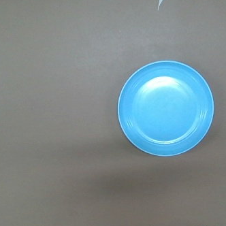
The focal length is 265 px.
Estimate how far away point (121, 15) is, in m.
0.538
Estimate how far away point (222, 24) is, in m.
0.538
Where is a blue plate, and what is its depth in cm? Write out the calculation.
Position in the image: (167, 107)
Edges: (117, 108), (214, 108)
Apparent span = 214 - 117 = 97 px
True span ≈ 19.9 cm
Distance from the camera = focal length * true span / apparent span = 265 * 19.9 / 97 = 54.4 cm
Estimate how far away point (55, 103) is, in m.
0.568
